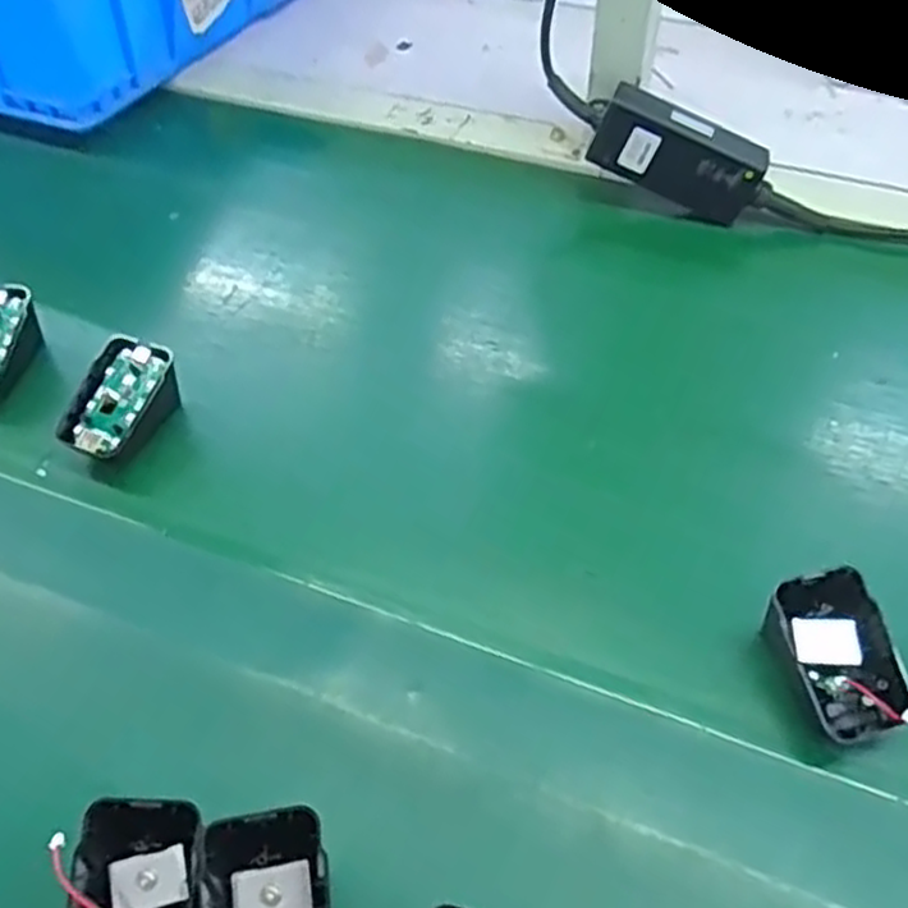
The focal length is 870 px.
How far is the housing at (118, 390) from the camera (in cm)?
48.8
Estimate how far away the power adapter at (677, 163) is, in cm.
60.3
